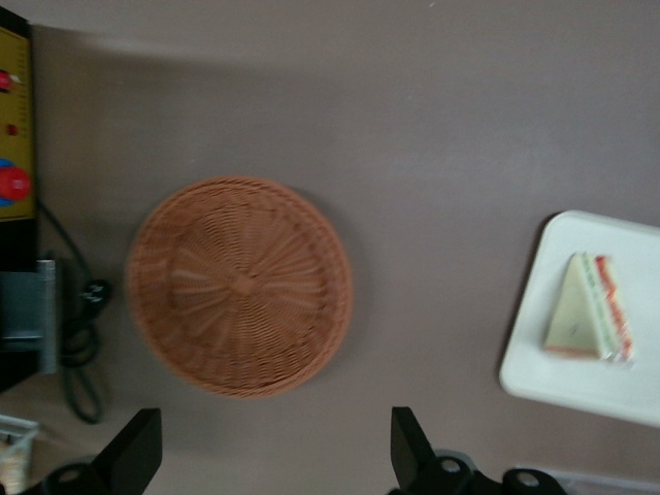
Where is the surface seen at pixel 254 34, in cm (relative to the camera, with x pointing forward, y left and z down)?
(51.0, 10.1, -28.0)

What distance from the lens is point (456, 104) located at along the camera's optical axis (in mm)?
511

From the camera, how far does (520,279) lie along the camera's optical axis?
0.542 meters

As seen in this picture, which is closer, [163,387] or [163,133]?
[163,133]

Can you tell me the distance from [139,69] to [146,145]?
9.8 cm

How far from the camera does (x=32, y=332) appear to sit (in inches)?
20.50

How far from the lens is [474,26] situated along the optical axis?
49.6 centimetres

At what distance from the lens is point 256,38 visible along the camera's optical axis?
51.0 centimetres

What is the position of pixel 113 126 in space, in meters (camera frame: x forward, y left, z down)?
(0.534, 0.294, -0.170)

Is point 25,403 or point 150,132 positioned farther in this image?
point 25,403

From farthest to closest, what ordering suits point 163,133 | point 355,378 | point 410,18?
point 355,378, point 163,133, point 410,18

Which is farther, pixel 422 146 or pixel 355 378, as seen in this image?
pixel 355 378

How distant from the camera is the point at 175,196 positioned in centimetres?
49.2

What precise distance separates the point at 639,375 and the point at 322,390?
0.443 metres

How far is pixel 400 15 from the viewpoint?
0.499 m

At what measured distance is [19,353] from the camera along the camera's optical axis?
538 mm

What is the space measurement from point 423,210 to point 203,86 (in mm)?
332

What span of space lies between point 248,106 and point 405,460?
492mm

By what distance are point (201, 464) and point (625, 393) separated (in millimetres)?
626

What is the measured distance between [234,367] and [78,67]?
45.0 centimetres

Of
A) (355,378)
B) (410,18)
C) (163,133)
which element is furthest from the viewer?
(355,378)

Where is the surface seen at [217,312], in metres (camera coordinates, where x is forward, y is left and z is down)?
(0.551, 0.160, 0.083)

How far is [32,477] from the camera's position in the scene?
627 millimetres
